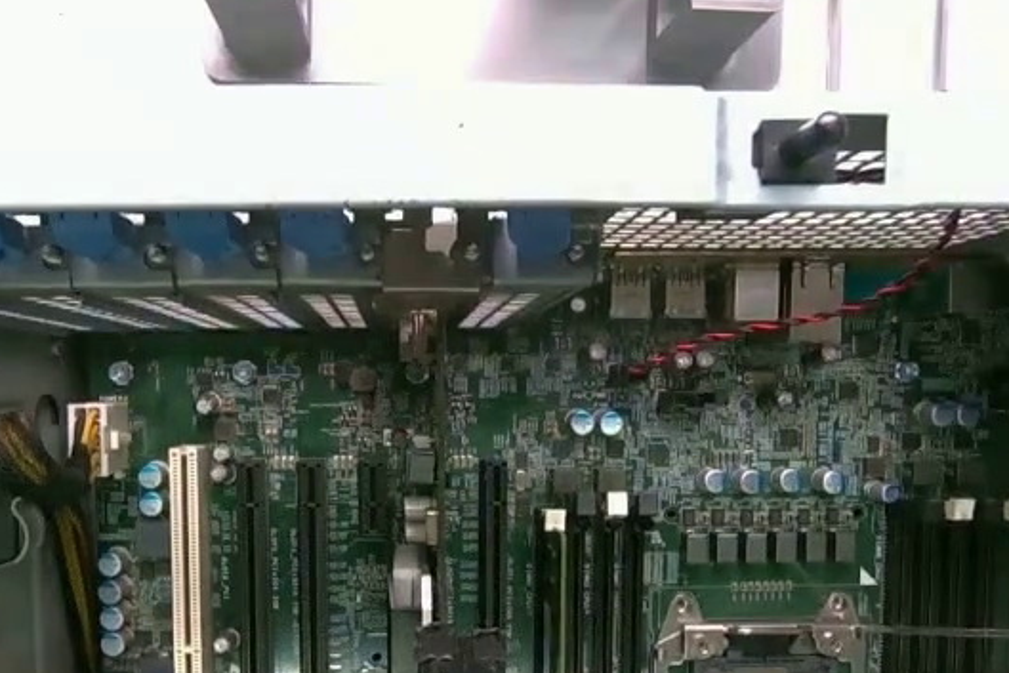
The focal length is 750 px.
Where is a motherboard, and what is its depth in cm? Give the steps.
Location: (590, 492)
Opposite edges: (100, 526), (895, 526)
Apparent span = 895 − 100 = 795 px
Real span ≈ 27.2 cm
Distance from the camera = focal length × real span / apparent span = 750 × 27.2 / 795 = 25.7 cm
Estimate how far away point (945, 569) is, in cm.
25.8
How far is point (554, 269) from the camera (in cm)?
14.6
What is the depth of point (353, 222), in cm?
14.0
